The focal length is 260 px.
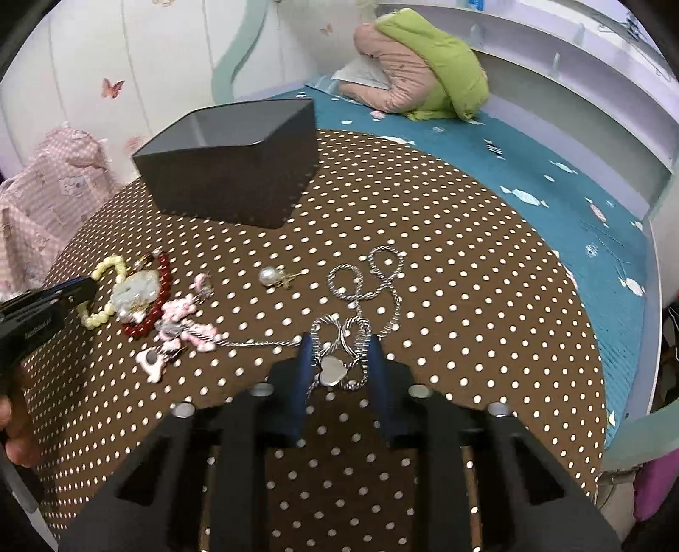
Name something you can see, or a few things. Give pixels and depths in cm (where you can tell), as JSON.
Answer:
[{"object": "pearl earring", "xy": [270, 276], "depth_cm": 15.0}, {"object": "silver necklace", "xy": [360, 297]}, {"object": "open dark box", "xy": [238, 183], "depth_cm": 15.4}, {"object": "teal bed", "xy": [552, 178], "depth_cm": 72.6}]

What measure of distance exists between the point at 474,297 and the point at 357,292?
0.231 feet

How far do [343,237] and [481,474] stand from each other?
0.152 meters

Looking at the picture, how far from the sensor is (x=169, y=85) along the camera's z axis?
82.3cm

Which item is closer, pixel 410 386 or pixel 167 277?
pixel 410 386

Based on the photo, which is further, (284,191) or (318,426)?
(284,191)

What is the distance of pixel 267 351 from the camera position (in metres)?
0.128

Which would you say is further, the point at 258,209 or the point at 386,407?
the point at 258,209

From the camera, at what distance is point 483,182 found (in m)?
0.681

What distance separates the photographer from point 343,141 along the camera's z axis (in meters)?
0.258

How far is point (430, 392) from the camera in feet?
0.241

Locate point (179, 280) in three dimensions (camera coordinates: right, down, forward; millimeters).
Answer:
(-111, 2, 158)

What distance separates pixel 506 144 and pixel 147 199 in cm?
125.7

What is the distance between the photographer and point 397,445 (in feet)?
0.205

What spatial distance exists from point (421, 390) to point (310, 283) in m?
0.094

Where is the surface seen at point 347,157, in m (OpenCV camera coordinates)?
(0.008, -0.116, 0.236)

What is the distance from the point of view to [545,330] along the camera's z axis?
0.402 feet

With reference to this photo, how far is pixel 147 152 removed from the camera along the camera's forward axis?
14.8 centimetres
